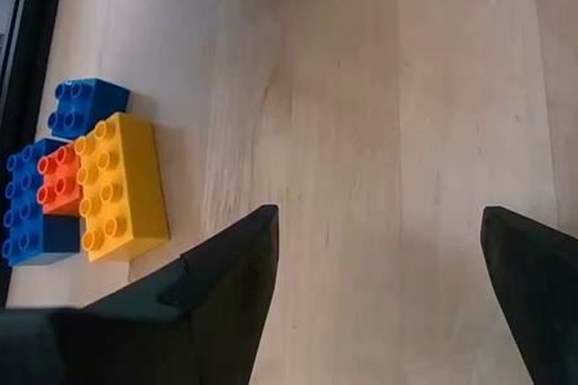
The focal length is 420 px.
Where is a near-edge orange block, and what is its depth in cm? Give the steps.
Pixel: (61, 191)
Endpoints: (59, 148), (59, 214)
Size in pixels = 214 - 148 = 66 px
Actual size ≈ 3.4 cm
Distance from the camera = focal length × actual size / size in pixels = 420 × 3.4 / 66 = 21.6 cm
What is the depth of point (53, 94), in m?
0.267
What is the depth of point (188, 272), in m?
0.070
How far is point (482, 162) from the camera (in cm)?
12.9
